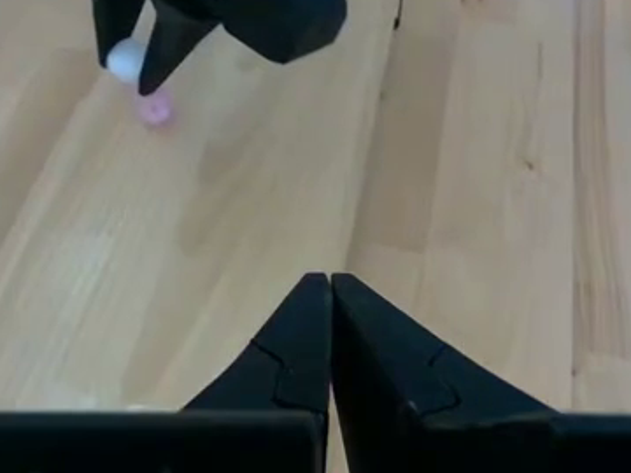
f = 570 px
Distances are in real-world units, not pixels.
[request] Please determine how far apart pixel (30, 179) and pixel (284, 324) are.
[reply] They're about 38 centimeters apart.
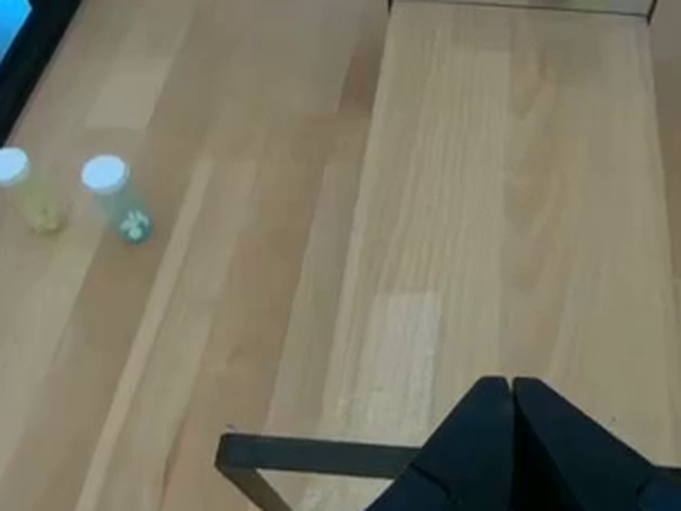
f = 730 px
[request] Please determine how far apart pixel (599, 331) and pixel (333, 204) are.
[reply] They're about 21 centimeters apart.
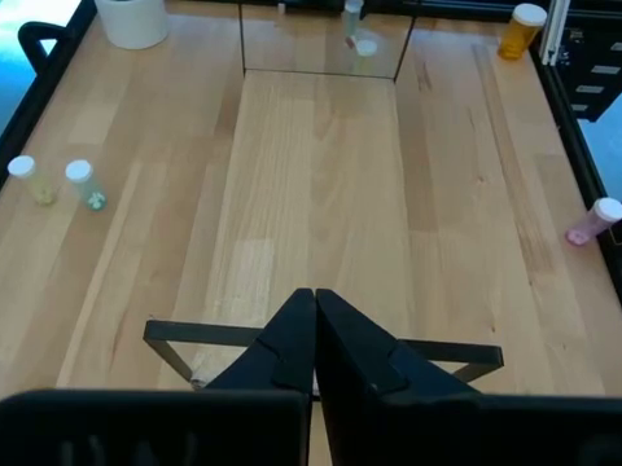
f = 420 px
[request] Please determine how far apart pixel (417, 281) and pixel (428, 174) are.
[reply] They're about 15 centimeters apart.
